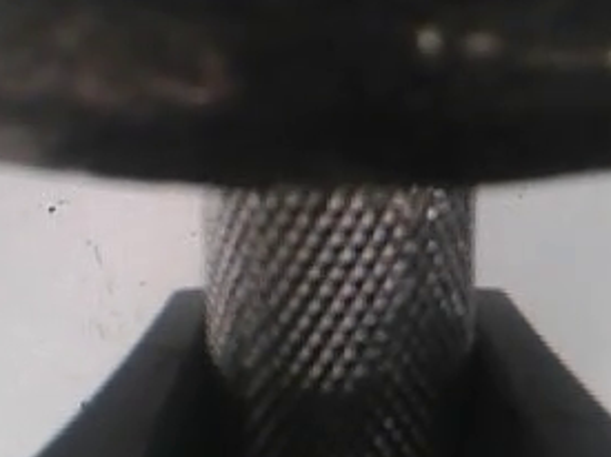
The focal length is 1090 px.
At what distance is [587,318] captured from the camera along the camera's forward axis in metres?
0.225

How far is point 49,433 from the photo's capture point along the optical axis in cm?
19.5

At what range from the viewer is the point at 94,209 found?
198mm

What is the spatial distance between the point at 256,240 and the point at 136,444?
0.058 feet

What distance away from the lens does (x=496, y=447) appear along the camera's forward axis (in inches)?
3.59

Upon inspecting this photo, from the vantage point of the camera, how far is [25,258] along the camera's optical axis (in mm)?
194

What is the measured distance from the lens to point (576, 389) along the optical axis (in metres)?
0.095

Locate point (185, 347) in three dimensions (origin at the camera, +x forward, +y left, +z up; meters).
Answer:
(0.102, 0.011, -0.011)

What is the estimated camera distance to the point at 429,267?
8.8 cm

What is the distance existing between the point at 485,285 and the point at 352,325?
137 millimetres

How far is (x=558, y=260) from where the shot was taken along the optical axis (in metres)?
0.224

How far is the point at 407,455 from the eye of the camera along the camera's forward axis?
3.60 inches

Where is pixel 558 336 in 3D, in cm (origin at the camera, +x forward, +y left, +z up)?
(22.3, -5.1, -2.1)

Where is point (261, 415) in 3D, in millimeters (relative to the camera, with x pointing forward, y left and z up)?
(91, 4, -15)
